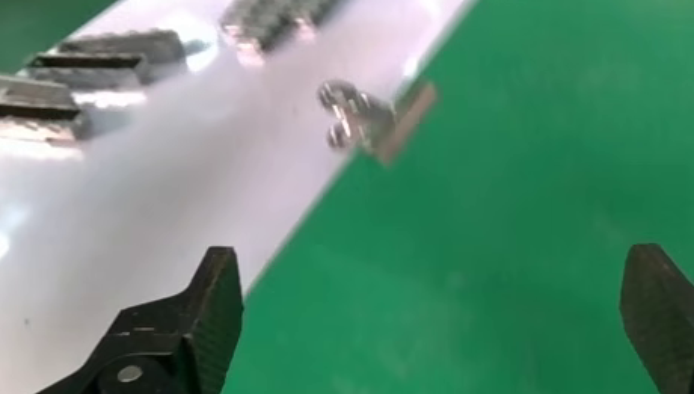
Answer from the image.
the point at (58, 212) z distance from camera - 22 in
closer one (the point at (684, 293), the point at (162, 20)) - the point at (684, 293)
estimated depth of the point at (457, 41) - 18 in
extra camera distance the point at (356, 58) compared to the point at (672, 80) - 10 in
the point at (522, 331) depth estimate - 11 in
